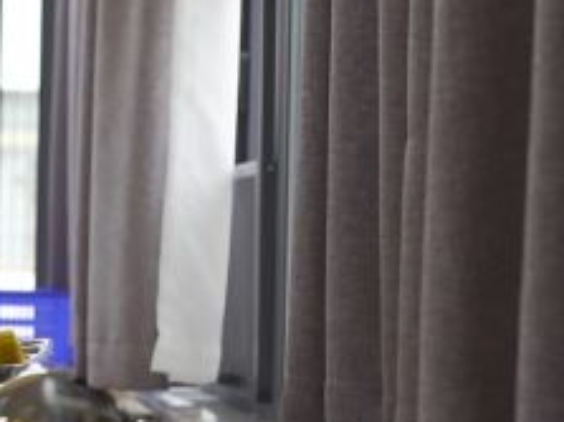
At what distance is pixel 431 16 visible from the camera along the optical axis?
142 cm

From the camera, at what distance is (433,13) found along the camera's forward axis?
4.46 ft

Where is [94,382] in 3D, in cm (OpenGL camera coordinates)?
(-34, -32, -289)

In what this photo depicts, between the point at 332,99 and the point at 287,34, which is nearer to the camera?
the point at 332,99

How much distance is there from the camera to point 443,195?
1235mm

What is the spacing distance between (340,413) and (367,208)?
215 mm

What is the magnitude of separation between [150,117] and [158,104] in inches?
1.1

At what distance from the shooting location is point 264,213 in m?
3.18

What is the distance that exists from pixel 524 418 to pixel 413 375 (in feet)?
1.04

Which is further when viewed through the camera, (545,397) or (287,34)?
(287,34)

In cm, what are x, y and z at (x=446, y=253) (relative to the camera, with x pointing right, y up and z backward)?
(12, -3, -122)

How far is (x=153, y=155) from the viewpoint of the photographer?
282cm

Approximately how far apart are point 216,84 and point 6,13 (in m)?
3.30

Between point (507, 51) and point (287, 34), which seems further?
point (287, 34)

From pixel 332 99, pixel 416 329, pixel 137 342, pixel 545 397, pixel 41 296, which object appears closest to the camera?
pixel 545 397

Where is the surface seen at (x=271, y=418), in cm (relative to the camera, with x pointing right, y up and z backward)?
(-2, -43, -329)

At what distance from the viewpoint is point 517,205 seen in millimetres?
1215

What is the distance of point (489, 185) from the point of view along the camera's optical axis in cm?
122

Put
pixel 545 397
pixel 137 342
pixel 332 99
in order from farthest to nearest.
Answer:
pixel 137 342, pixel 332 99, pixel 545 397

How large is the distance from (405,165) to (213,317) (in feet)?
4.80

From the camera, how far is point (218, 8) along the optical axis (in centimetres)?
291

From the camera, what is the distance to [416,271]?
54.5 inches

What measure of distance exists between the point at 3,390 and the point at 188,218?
57 centimetres
